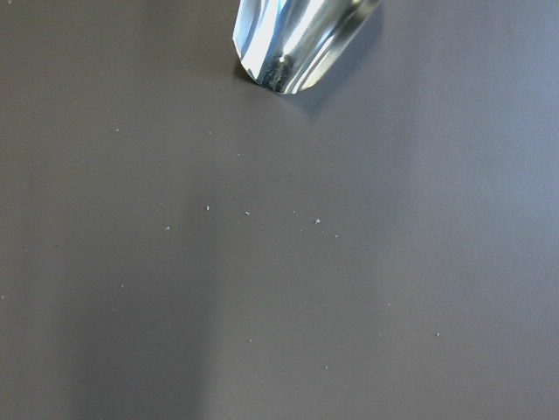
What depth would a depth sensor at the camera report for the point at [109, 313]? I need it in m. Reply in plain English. Looks like 0.289 m.
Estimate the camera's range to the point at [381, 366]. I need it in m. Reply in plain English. Depth: 0.299 m.
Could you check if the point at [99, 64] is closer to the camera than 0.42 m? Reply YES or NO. YES.
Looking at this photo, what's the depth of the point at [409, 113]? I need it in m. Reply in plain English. 0.311 m or so.
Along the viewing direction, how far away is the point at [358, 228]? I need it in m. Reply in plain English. I'd say 0.304 m.
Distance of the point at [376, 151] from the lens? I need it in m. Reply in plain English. Looks like 0.308 m.
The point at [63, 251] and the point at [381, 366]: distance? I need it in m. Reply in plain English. I'd say 0.246 m.
